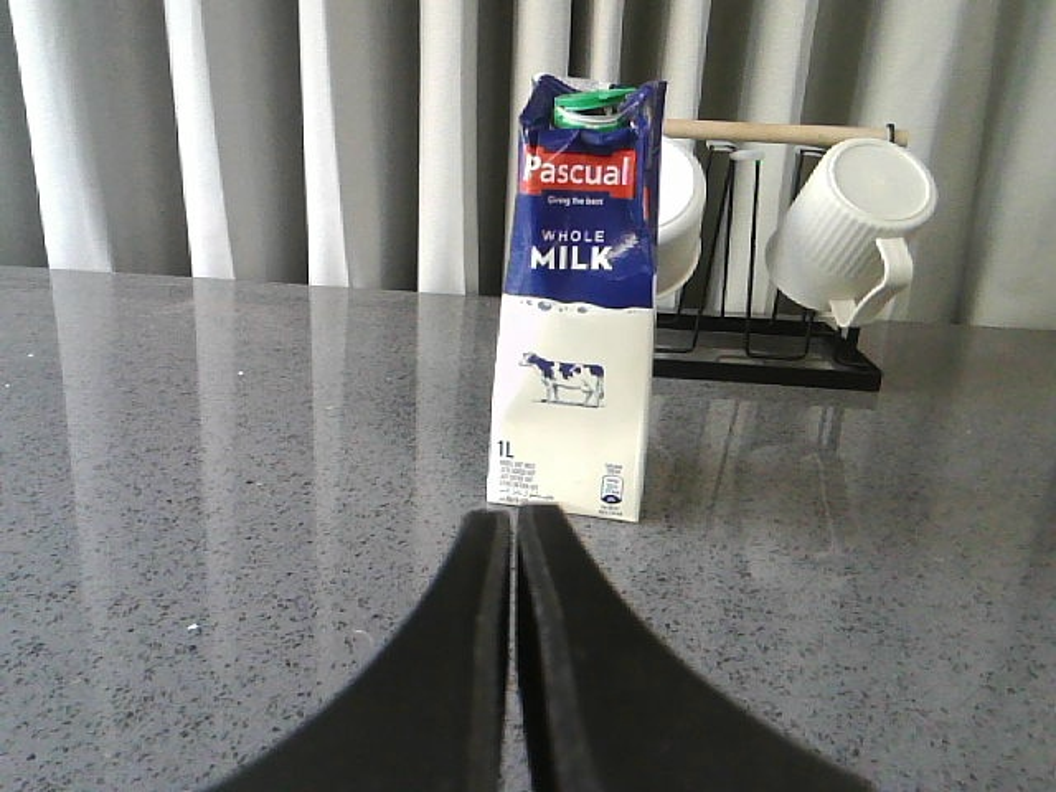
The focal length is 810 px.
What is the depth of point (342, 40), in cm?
71.5
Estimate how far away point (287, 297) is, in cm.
73.9
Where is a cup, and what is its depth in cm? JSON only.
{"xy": [837, 254], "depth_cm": 53.0}
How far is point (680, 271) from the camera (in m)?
0.558
